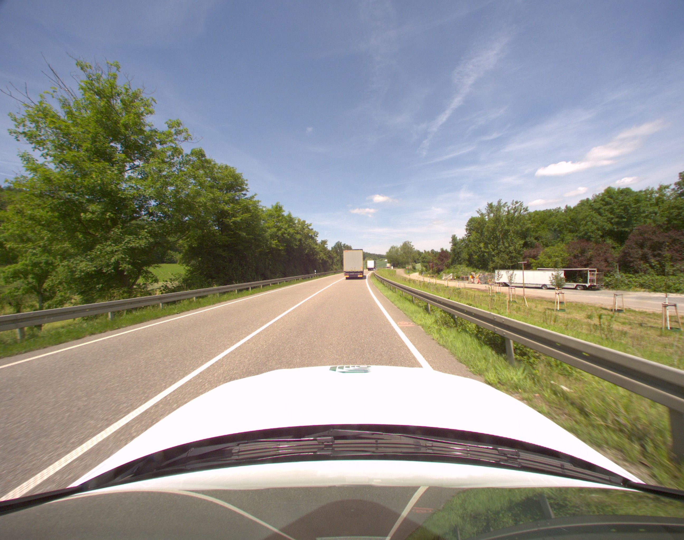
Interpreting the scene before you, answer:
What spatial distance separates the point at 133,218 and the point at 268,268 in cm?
1535

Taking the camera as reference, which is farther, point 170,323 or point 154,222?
point 154,222

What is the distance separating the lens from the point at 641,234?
132 feet

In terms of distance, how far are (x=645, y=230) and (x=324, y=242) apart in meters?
56.8

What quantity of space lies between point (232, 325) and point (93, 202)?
1197 cm

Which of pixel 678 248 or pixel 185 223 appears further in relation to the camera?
pixel 678 248

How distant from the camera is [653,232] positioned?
129 ft

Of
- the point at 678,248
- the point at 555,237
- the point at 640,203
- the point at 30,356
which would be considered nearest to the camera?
the point at 30,356

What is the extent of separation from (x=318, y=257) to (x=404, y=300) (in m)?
39.7

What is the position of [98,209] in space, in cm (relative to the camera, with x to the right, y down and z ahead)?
(-1127, -263, 1160)

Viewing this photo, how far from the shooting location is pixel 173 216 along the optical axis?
14.7 meters

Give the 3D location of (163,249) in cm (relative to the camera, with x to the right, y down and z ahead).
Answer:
(-1213, -126, 1692)

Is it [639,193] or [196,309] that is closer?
[196,309]

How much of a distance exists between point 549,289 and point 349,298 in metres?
45.7

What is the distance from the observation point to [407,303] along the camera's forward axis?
923cm

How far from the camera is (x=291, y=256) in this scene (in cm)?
3776

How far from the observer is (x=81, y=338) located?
612 centimetres

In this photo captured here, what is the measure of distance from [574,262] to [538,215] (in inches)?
1120

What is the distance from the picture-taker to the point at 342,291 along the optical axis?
1692 centimetres

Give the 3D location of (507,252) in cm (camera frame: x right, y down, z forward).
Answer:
(3861, -386, 6152)

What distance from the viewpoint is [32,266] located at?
34.3 m

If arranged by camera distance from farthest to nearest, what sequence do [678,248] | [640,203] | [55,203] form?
[640,203] > [678,248] > [55,203]

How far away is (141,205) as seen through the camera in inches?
539
